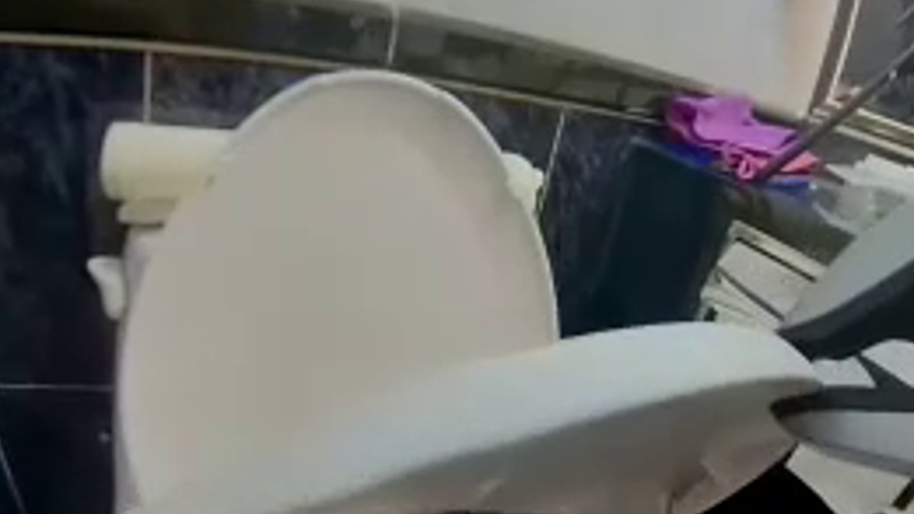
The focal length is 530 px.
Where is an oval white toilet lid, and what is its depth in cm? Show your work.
Position in the image: (355, 253)
Edge pixels: (125, 333), (506, 181)
Span in pixels = sqrt((506 - 125)^2 + (333 - 181)^2) = 410 px
Real span ≈ 30.2 cm
Distance from the camera = focal length * real span / span in pixels = 530 * 30.2 / 410 = 39.0 cm
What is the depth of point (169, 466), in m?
0.35
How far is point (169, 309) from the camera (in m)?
0.34
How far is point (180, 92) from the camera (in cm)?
47.7
